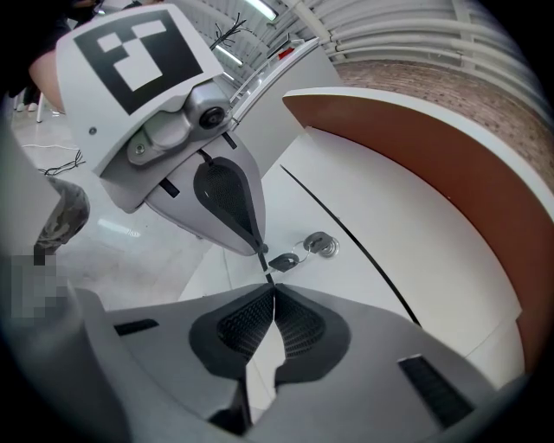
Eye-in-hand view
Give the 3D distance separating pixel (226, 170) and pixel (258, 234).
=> 7.2 centimetres
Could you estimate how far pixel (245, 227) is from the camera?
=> 13.3 centimetres
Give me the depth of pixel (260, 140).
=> 88.5 centimetres
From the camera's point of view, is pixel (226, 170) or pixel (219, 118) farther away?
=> Pixel (226, 170)
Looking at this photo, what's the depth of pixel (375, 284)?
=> 9.3 centimetres
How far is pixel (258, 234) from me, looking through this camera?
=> 13.6 centimetres
